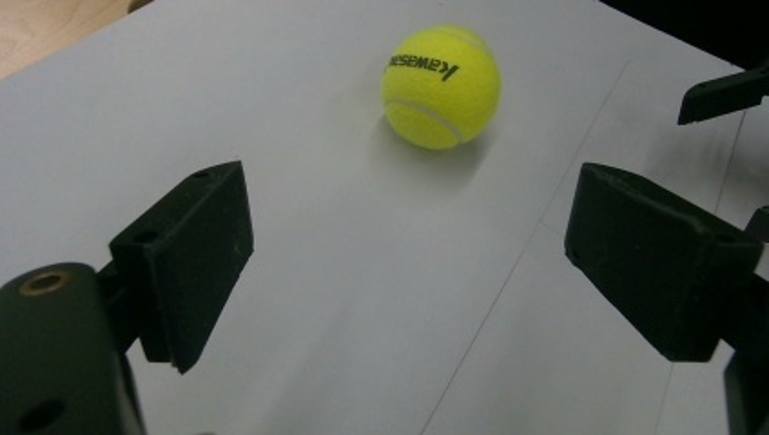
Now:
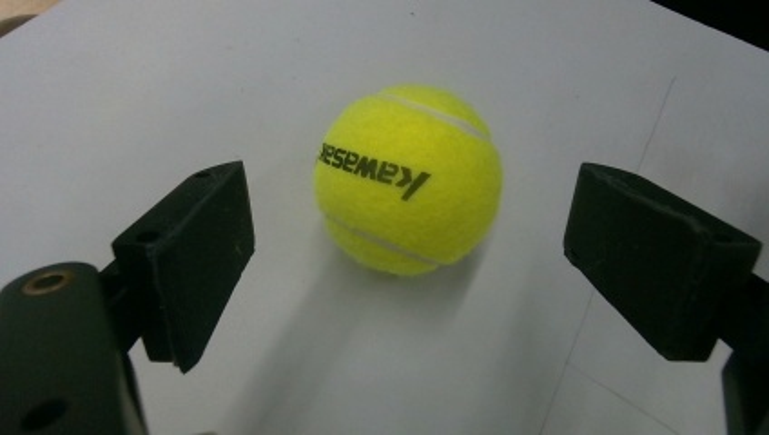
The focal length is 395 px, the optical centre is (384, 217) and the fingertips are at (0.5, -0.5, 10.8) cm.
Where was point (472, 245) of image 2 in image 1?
[482, 126]
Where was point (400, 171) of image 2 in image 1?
[441, 64]
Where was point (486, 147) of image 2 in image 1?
[491, 60]
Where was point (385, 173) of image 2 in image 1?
[433, 64]
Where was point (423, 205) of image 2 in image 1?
[454, 85]
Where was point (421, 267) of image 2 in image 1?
[448, 136]
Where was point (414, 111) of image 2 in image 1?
[450, 34]
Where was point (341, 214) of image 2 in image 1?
[403, 94]
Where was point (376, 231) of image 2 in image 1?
[424, 101]
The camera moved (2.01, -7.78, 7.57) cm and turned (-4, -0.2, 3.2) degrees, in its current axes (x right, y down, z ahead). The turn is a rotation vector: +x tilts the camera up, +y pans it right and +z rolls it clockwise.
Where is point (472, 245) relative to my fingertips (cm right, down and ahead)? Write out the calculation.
Same point in image 1: (482, 126)
Lens distortion: small
Without the rotation = (482, 126) rotated by (4, 0.2, -3.2) degrees = (479, 91)
Shift in y = 91 - 245 = -154 px
Pixels from centre = 91 - 217 = -126 px
Depth = (focal length * move down - pixels from centre * move ahead) / shift = (395 * (-7.78) - (-126) * 7.57) / (-154) = (-3073.1 - (-953.82)) / (-154) = -2119.28 / (-154) = 13.8 cm
Right of the camera = (x - centre x) * depth / focal length = (472 - 384) * 13.8 / 395 = 3.1 cm
Down from the camera = (y - centre y) * depth / focal length = (245 - 217) * 13.8 / 395 = 1.0 cm
Offset = (right, down, depth) - fingertips = (3.1, 1.0, 13.8) - (0.5, -0.5, 10.8) = (2.6, 1.5, 3.0) cm
Between the fingers? no
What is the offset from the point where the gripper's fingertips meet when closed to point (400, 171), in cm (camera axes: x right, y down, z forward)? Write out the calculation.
Same point in image 1: (441, 64)
Lens distortion: small
Without the rotation = (441, 64) rotated by (4, 0.2, -3.2) degrees = (434, 28)
Shift in y = 28 - 171 = -143 px
Pixels from centre = 28 - 217 = -189 px
Depth = (focal length * move down - pixels from centre * move ahead) / shift = (395 * (-7.78) - (-189) * 7.57) / (-143) = (-3073.1 - (-1430.73)) / (-143) = -1642.37 / (-143) = 11.5 cm
Right of the camera = (x - centre x) * depth / focal length = (400 - 384) * 11.5 / 395 = 0.5 cm
Down from the camera = (y - centre y) * depth / focal length = (171 - 217) * 11.5 / 395 = -1.3 cm
Offset = (right, down, depth) - fingertips = (0.5, -1.3, 11.5) - (0.5, -0.5, 10.8) = (0.0, -0.8, 0.7) cm
Between the fingers? maybe
